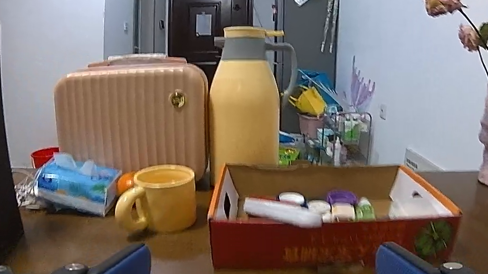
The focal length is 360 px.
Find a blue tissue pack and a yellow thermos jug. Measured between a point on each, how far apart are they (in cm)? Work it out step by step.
Blue tissue pack: at (80, 185), depth ≈ 52.5 cm
Yellow thermos jug: at (243, 87), depth ≈ 63.6 cm
Difference across the image ≈ 31.6 cm
Depth difference = 63.6 - 52.5 = 11.1 cm
Distance = √(difference across the image² + depth difference²) = √(31.6² + 11.1²) = 33.5 cm
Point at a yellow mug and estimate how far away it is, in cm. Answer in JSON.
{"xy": [159, 202], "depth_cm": 49.3}
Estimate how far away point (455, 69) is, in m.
1.25
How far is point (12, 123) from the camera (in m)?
2.62
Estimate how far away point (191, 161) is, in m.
0.65
